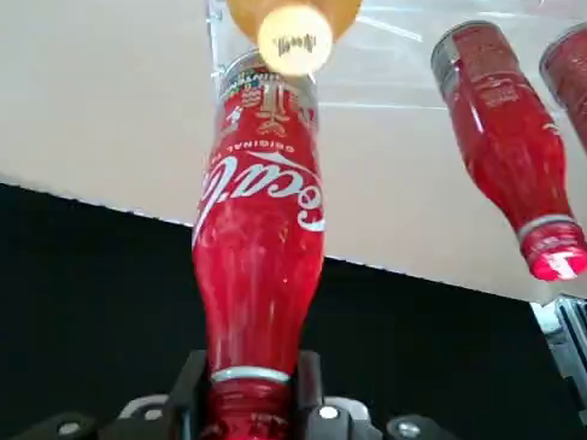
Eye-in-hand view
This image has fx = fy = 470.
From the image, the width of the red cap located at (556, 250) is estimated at 0.027 m.
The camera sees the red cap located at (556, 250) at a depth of 0.216 m.
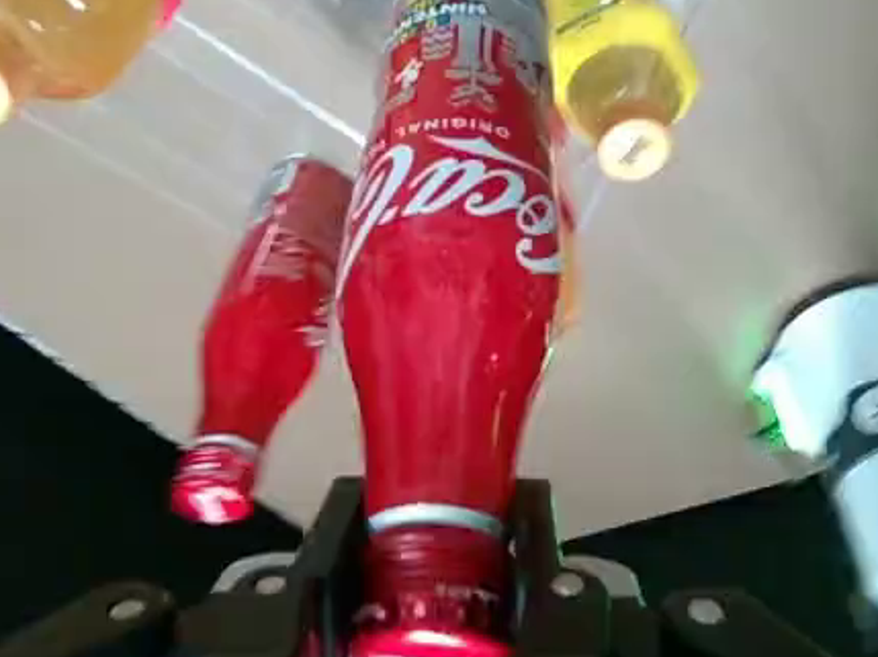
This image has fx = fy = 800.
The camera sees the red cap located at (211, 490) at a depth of 0.282 m.
